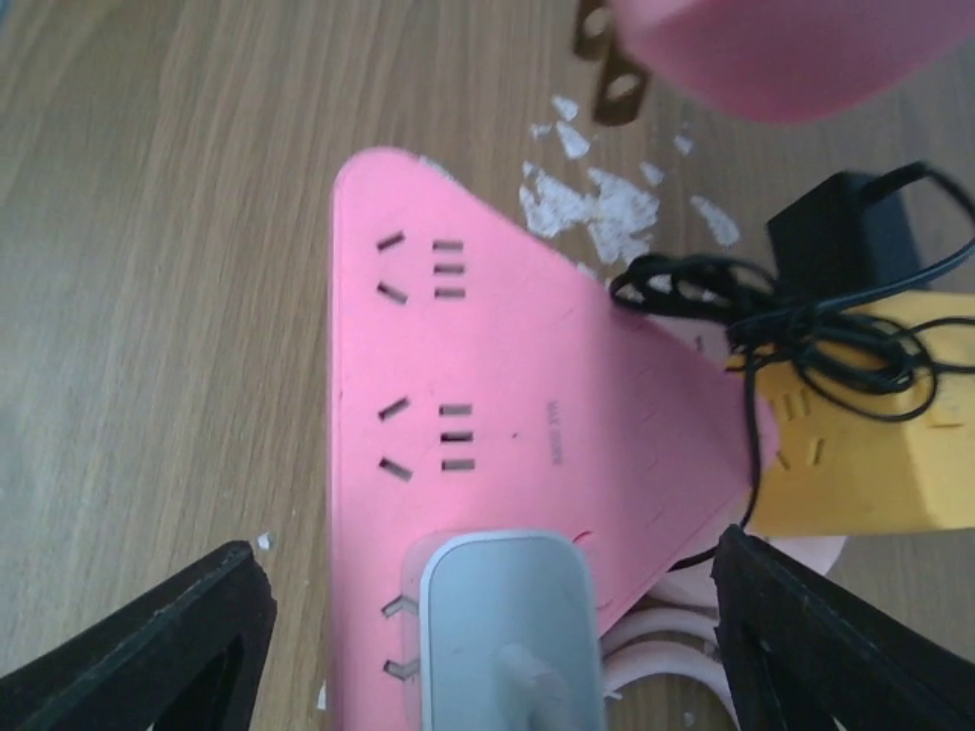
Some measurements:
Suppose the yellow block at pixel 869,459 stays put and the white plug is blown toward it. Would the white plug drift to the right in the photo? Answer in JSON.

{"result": "yes"}

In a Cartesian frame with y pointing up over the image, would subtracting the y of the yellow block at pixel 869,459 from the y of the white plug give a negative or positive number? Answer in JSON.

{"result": "negative"}

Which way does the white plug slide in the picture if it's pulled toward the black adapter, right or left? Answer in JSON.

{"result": "right"}

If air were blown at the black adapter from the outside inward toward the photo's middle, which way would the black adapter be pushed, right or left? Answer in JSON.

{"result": "left"}

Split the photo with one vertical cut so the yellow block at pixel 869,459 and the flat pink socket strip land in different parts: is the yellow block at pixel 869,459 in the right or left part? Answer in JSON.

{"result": "right"}

